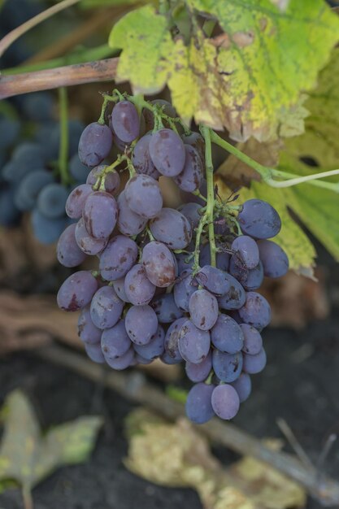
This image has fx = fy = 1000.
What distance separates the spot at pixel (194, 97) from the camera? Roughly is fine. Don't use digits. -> fifty-three centimetres
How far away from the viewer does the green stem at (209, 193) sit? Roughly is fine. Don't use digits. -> fifty-three centimetres
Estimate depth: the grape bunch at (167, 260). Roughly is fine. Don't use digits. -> fifty-one centimetres
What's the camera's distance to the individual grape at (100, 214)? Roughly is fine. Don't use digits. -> fifty-one centimetres
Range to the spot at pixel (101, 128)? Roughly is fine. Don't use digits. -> fifty-three centimetres
